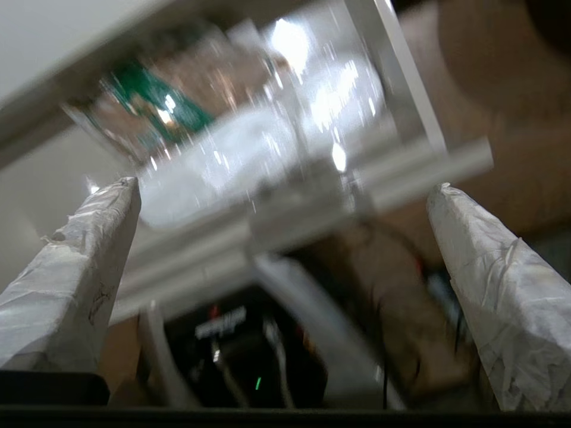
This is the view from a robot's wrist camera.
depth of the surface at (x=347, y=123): 0.563 m
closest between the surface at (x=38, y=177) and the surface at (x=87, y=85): the surface at (x=87, y=85)
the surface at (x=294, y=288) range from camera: 0.825 m
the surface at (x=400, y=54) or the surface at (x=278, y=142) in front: the surface at (x=400, y=54)
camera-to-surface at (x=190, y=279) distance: 0.450 m
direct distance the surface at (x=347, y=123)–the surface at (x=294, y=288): 0.397 m
